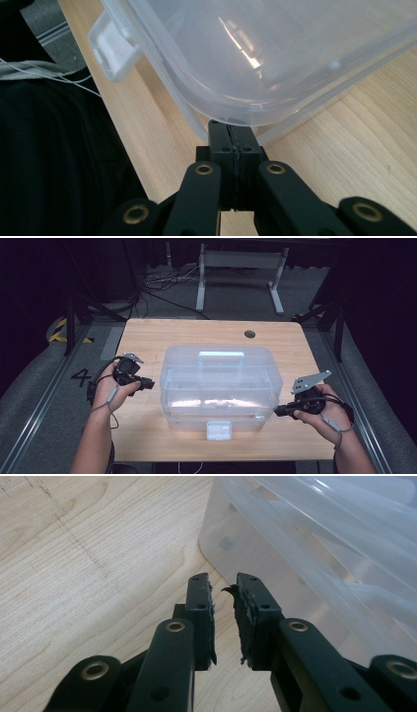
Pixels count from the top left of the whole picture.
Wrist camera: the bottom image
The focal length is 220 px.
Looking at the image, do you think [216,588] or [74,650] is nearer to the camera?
[74,650]

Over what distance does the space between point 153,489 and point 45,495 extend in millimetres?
95

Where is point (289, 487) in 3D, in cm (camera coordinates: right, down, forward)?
(9.5, -12.5, 26.4)

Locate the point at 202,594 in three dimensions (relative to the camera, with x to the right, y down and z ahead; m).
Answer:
(-0.003, 0.000, 0.096)

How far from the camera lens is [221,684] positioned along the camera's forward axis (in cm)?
18.7

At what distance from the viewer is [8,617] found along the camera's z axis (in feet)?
0.554

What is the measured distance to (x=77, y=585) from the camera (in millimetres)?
185

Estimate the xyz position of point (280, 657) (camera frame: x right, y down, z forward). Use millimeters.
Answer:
(25, 22, 78)

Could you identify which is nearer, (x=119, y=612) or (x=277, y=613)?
(x=277, y=613)

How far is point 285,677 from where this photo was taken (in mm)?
74

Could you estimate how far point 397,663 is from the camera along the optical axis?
0.063 m

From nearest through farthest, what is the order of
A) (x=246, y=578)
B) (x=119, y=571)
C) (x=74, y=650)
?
(x=246, y=578) → (x=74, y=650) → (x=119, y=571)

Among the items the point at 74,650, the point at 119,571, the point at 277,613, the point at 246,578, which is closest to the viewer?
the point at 277,613

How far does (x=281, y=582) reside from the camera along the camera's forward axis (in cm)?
22.3

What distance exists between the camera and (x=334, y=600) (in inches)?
4.55

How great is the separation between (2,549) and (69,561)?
51mm

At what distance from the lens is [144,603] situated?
192mm

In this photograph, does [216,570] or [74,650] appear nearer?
[74,650]

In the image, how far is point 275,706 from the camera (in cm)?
19.1

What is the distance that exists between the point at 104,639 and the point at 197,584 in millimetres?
114

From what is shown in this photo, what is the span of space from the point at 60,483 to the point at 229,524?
16.2cm

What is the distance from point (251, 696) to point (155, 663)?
0.155 metres

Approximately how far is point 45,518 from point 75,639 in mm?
110
